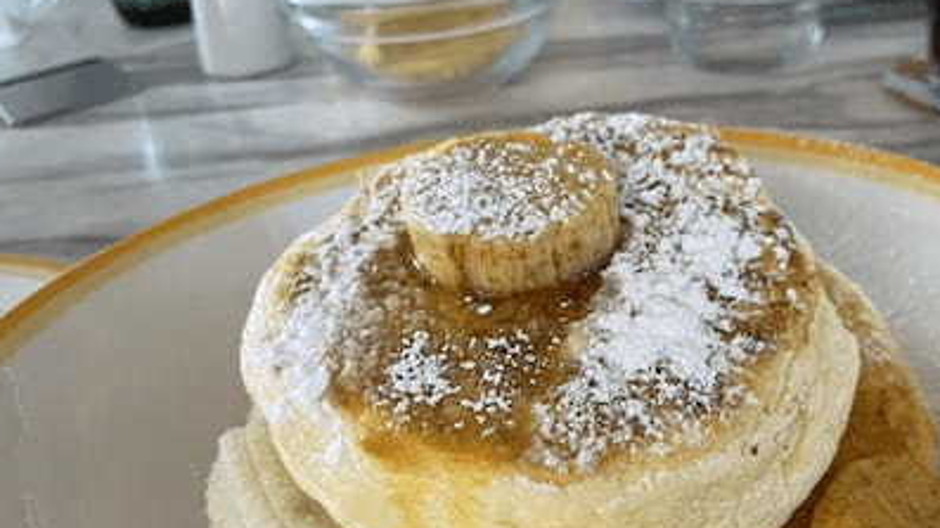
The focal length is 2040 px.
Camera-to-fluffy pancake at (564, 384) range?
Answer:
359 mm
